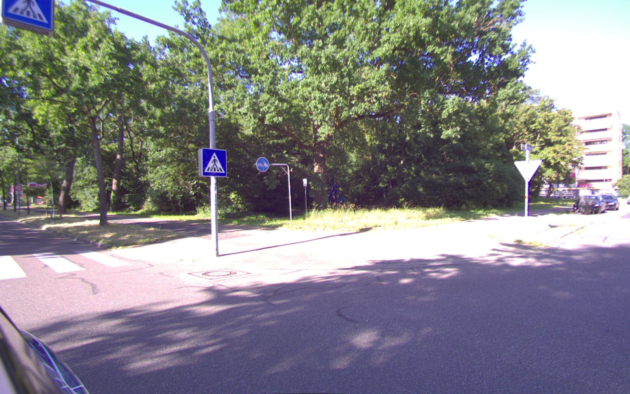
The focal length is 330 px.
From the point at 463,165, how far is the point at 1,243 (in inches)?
1146

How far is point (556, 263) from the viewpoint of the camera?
761 centimetres

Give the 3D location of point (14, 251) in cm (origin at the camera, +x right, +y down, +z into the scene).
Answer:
(-943, 173, 1043)

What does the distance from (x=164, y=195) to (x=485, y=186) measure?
87.8 ft

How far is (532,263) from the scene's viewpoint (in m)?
7.44

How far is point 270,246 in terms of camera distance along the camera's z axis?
1066 cm

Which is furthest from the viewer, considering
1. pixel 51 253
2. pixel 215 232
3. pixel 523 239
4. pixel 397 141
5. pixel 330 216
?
pixel 397 141

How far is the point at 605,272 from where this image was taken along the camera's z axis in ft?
21.4

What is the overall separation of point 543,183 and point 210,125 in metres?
41.8

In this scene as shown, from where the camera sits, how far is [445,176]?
27652 millimetres

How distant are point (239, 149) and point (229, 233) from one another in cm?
1090

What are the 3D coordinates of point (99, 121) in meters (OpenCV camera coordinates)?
(-11.20, -3.81, 17.41)

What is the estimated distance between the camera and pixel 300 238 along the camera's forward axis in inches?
481

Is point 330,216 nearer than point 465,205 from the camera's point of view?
Yes

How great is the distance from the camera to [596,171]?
73642 millimetres

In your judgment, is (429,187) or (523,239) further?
(429,187)

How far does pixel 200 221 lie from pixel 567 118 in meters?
40.1

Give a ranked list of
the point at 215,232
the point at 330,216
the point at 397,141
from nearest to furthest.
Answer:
the point at 215,232 < the point at 330,216 < the point at 397,141

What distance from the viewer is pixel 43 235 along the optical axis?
646 inches

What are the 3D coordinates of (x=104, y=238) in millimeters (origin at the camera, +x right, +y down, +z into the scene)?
(-8006, 1617, 12775)

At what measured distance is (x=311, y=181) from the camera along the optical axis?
25.9m

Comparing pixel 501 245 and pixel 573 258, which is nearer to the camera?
pixel 573 258

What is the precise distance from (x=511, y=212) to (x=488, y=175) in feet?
15.4
